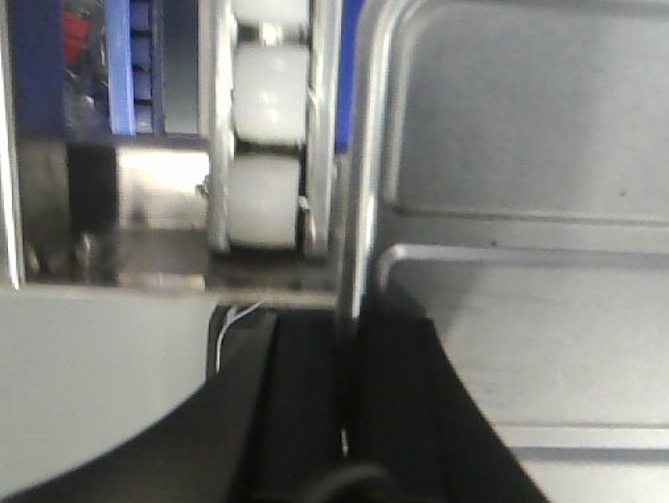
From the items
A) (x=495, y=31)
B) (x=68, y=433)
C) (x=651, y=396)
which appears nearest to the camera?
(x=495, y=31)

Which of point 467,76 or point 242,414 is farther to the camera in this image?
point 467,76

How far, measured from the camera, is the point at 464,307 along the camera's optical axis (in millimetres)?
125

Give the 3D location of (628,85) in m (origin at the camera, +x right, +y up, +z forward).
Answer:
(0.052, 0.030, 0.116)

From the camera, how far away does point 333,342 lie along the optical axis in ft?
0.35

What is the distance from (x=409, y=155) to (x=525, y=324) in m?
0.04

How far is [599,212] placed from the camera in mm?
120

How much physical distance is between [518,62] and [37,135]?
0.13 m

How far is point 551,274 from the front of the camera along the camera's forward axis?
123mm

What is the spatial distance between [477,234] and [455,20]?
0.124ft

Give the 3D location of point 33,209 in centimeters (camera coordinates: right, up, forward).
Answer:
(-8.2, 1.1, 17.8)

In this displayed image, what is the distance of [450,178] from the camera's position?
11.7 cm

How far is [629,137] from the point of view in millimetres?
118

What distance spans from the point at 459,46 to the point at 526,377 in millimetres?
66

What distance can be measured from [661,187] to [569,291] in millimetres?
25

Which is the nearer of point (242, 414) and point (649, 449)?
point (242, 414)

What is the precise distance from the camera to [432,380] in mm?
94

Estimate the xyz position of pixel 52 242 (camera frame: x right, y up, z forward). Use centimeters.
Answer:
(-8.0, 0.3, 18.8)

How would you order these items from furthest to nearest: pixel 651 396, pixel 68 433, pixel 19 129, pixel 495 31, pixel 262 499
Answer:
1. pixel 68 433
2. pixel 19 129
3. pixel 651 396
4. pixel 495 31
5. pixel 262 499

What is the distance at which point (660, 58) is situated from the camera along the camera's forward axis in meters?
0.12

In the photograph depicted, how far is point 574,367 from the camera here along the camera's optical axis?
0.13 meters

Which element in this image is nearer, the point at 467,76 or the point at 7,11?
the point at 467,76

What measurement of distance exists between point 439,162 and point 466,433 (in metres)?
0.05
